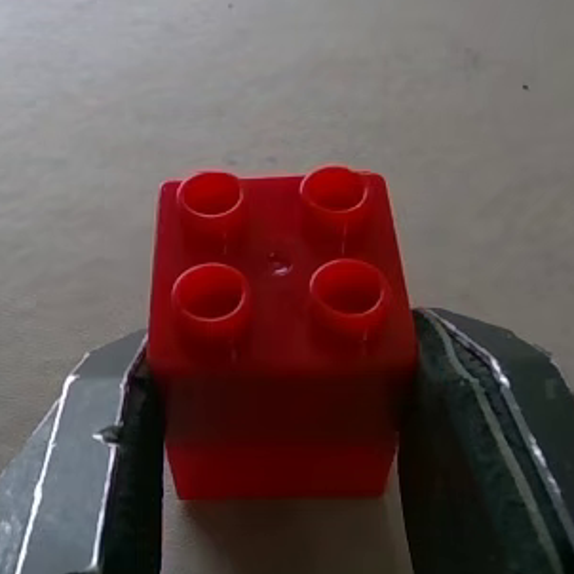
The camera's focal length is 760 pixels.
From the image, estimate how long the red cube really is.
(A) 4.2 cm
(B) 8.2 cm
Answer:
A
To grasp the red cube, what opening width is needed?
(A) 4.5 cm
(B) 2.9 cm
Answer:
B
distance camera the red cube
(A) 4.7 cm
(B) 15.3 cm
(C) 2.6 cm
(D) 8.5 cm
Answer:
D
